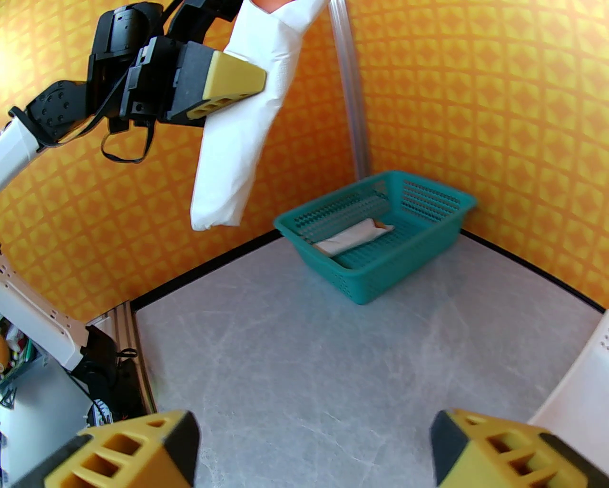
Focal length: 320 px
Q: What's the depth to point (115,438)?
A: Somewhere near 6.4 cm.
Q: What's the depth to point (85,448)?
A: Somewhere near 5.4 cm.
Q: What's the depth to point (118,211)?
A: Somewhere near 60.6 cm.
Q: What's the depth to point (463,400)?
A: Somewhere near 36.2 cm.
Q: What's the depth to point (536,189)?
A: Somewhere near 47.3 cm.
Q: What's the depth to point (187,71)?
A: Somewhere near 17.1 cm.
